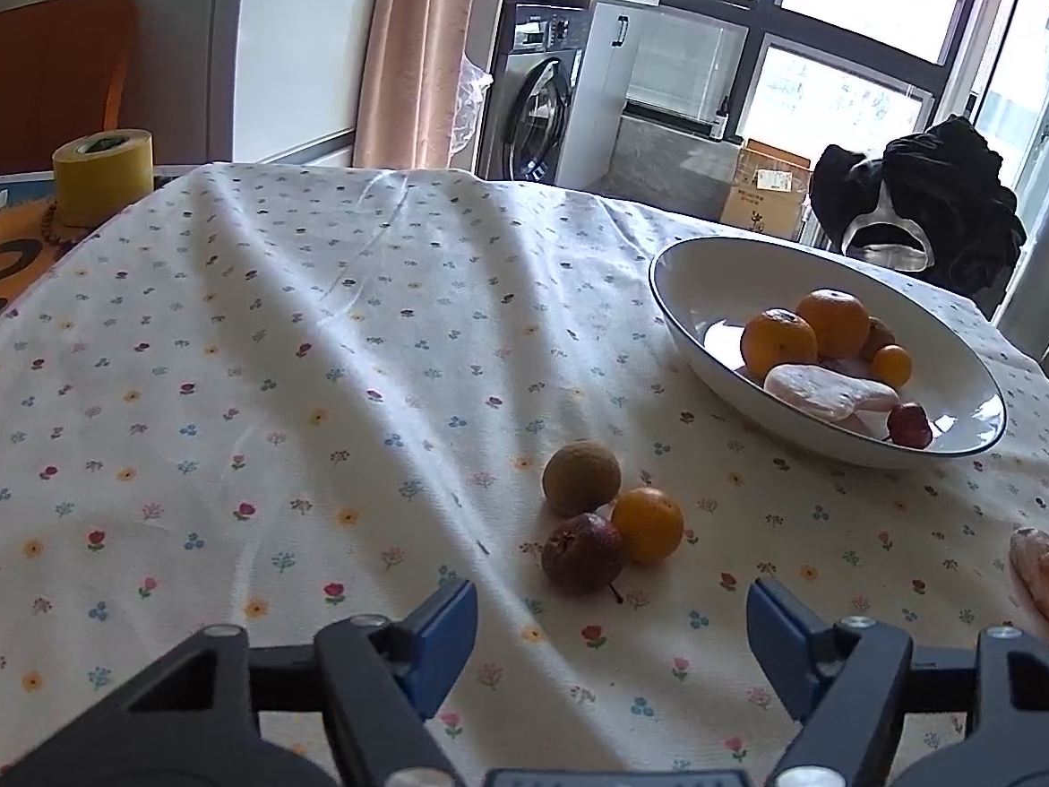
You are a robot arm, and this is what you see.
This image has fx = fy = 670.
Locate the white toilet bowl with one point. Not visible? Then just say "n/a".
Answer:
n/a
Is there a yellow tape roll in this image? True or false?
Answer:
True.
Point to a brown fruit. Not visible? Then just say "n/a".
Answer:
(579, 476)
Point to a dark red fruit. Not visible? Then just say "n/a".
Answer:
(582, 553)
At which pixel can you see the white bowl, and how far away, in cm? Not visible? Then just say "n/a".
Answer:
(963, 370), 35.8 cm
